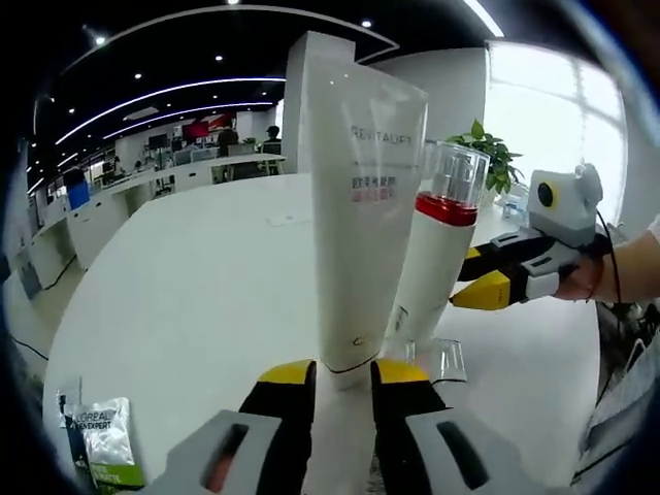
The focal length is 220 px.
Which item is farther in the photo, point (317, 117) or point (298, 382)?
point (298, 382)

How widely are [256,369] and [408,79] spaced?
3.090 metres

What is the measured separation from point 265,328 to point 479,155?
0.720 ft

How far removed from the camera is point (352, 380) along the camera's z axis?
0.132 meters

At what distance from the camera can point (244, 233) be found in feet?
1.191

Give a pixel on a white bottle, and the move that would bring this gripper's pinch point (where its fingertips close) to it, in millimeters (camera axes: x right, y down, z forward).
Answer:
(433, 258), offset (64, -52, 8)

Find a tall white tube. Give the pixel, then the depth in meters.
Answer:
(361,206), 0.077 meters

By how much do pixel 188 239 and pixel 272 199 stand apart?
27.2 centimetres

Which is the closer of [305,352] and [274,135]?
[305,352]

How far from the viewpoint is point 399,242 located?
96 mm

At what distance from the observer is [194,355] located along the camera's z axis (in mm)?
148

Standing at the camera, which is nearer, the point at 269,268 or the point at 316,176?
the point at 316,176

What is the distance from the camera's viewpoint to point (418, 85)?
1855mm

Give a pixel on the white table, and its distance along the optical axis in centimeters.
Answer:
[186, 299], 20.5 centimeters

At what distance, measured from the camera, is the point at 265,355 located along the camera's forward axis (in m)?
0.163

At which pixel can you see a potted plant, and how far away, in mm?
(495, 155), 661 mm

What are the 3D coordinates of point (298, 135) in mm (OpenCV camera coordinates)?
(-466, -1412, 2144)

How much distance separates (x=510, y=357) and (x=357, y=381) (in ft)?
0.551

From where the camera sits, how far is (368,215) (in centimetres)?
8.0

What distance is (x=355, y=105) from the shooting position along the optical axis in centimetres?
5.9

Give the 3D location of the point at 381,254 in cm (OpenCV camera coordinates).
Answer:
(1.8, -0.3, 9.2)
